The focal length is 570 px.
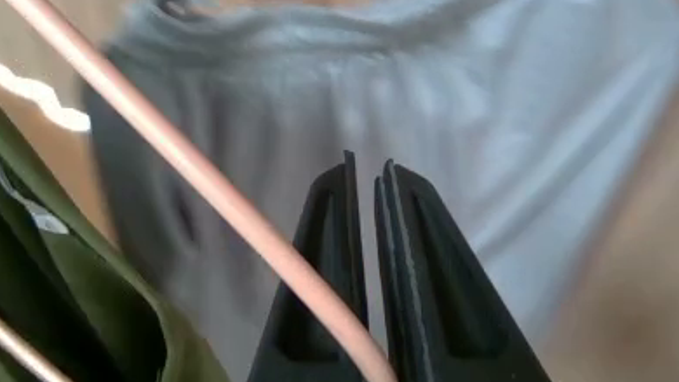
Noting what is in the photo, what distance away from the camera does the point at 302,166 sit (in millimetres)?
371

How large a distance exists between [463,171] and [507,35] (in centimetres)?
10.9

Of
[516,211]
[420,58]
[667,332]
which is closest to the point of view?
[420,58]

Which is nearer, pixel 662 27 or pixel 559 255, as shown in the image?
pixel 662 27

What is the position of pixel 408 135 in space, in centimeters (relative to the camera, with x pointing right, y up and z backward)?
(4.6, 3.7, -37.9)

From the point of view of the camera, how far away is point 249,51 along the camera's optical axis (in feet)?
1.035

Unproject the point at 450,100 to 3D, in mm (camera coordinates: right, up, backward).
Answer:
(72, 59, -370)

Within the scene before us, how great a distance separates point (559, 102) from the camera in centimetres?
39.2

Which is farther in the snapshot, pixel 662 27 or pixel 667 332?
pixel 667 332

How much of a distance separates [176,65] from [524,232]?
1.084ft

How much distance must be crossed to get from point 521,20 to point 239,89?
0.558 feet

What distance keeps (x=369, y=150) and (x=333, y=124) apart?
1.35 inches

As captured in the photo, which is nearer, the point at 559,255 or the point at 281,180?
the point at 281,180

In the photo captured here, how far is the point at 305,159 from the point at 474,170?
0.133m

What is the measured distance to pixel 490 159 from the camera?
0.418m

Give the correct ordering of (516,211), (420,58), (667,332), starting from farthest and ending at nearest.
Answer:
1. (667,332)
2. (516,211)
3. (420,58)

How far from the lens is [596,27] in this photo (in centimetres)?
34.5

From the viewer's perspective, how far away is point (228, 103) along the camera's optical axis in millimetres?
336

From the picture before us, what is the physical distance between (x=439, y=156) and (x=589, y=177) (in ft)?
0.490

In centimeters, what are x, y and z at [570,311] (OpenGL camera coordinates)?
(32.2, -16.8, -78.8)

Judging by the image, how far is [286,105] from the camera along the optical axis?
342 mm

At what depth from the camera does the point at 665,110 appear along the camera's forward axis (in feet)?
1.677

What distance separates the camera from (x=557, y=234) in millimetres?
510
